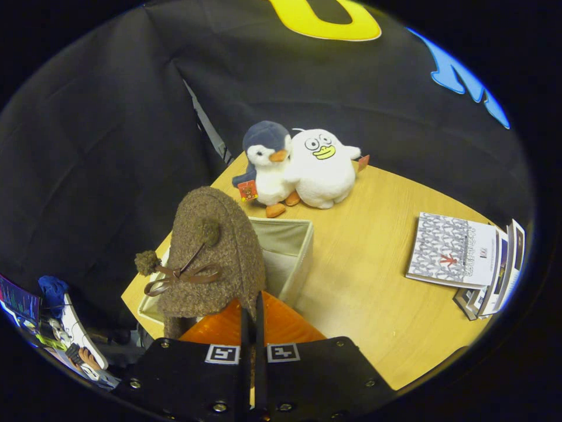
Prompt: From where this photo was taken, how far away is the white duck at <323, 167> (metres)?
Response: The distance from the camera to the white duck at <323, 167> is 0.386 meters.

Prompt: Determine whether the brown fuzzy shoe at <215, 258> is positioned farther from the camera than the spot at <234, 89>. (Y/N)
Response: N.

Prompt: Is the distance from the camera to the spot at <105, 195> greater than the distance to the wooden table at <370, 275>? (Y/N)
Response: Y.

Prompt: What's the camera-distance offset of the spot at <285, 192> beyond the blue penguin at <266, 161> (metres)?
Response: The depth gap between the blue penguin at <266, 161> and the farther spot at <285, 192> is 0.072 meters.

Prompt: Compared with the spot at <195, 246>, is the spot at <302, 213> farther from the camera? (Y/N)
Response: Y.

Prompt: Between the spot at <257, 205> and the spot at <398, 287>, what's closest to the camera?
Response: Of the spot at <257, 205> and the spot at <398, 287>, the camera is closer to the spot at <398, 287>.

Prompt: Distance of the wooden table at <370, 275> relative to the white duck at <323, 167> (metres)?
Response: The segment joining the white duck at <323, 167> and the wooden table at <370, 275> has a length of 0.279 meters.

